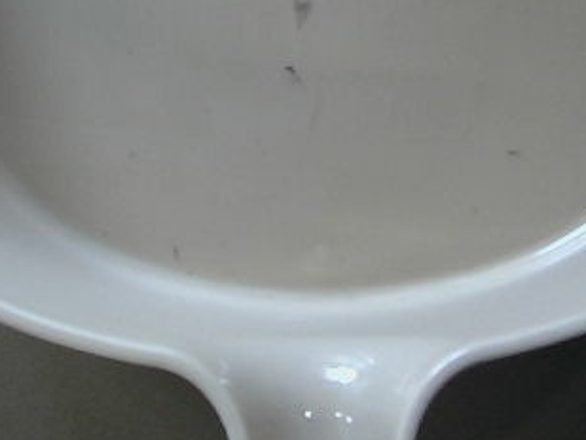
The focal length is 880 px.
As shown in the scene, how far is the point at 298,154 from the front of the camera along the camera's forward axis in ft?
0.696

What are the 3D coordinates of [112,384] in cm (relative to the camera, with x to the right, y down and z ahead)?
(-4.3, 3.9, 21.3)

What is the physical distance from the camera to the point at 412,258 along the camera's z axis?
8.25 inches

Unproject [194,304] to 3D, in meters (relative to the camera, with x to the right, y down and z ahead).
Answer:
(-0.023, 0.019, 0.204)

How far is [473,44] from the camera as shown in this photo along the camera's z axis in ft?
0.703

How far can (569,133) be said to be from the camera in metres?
0.212

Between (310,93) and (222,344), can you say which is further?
(310,93)

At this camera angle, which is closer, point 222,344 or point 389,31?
point 222,344

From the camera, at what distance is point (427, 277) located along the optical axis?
0.685 ft

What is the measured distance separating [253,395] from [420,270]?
59 mm

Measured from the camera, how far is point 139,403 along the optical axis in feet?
0.697

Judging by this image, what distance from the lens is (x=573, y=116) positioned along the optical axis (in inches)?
8.35

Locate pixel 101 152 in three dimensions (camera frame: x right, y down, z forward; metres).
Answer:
(-0.047, -0.016, 0.214)

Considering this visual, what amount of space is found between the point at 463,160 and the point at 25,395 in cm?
11.8

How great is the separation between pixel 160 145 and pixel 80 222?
0.088ft

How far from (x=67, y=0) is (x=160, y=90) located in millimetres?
34

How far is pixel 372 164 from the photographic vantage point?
21.2 cm

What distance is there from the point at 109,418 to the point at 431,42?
0.119 metres

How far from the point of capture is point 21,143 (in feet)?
0.708

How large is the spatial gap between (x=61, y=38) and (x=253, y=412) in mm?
108
